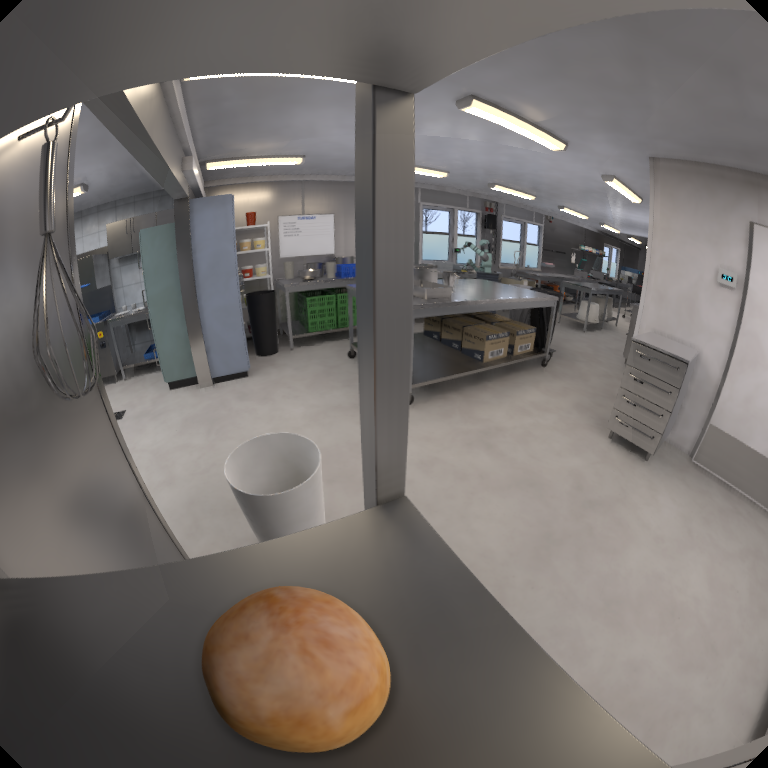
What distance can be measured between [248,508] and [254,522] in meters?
0.093

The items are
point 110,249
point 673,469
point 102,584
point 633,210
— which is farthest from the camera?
point 633,210

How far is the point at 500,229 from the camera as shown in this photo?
19.742 feet

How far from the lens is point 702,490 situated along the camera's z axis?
1479 mm

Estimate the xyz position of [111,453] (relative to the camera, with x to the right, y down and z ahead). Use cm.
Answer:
(-61.8, 15.7, 52.2)

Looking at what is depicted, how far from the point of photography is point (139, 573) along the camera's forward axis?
14.6 centimetres

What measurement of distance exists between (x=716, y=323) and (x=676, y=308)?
0.403 m

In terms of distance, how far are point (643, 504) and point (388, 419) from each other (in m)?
2.317

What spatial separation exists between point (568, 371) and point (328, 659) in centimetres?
418.5

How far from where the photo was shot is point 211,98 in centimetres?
122.8

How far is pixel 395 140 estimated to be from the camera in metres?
0.132

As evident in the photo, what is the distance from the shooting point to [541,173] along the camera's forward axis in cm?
315.4

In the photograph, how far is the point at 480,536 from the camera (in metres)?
1.508

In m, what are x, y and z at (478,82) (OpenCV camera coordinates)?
(0.576, -1.837, 1.254)

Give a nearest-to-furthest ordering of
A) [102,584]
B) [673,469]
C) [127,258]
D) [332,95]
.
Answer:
[102,584] → [332,95] → [673,469] → [127,258]

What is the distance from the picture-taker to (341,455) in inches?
85.20

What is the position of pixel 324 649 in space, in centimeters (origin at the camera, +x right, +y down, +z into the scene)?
(-2.3, 10.2, 9.1)

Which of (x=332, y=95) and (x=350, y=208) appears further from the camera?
(x=350, y=208)

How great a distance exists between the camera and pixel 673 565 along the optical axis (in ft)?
3.452

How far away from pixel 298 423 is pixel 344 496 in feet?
3.043

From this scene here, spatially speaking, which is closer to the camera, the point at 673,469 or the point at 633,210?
the point at 673,469

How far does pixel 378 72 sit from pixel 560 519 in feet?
6.611
